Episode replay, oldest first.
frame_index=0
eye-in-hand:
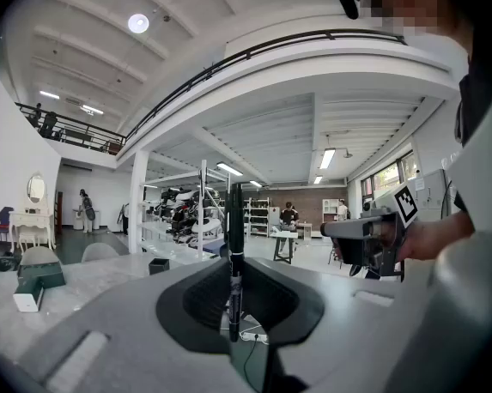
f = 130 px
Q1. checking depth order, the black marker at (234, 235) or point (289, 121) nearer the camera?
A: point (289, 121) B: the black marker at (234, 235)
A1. B

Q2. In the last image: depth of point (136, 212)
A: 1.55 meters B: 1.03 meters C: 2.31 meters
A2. C

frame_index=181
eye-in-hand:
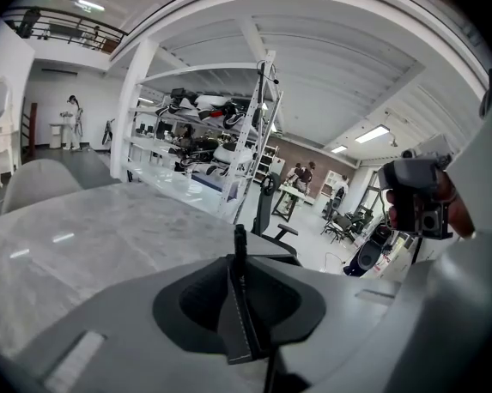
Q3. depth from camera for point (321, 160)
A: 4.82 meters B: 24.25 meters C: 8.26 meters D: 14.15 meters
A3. A

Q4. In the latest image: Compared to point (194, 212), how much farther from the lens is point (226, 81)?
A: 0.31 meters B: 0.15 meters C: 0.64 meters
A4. C

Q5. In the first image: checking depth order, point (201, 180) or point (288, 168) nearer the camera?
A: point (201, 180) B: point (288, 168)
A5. A

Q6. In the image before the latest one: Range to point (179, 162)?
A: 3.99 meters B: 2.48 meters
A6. A

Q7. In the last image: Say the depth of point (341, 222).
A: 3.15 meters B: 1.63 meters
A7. A

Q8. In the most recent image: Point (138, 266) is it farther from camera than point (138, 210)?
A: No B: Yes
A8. A

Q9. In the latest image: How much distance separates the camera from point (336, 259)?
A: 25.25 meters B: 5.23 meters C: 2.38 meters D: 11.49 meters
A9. C

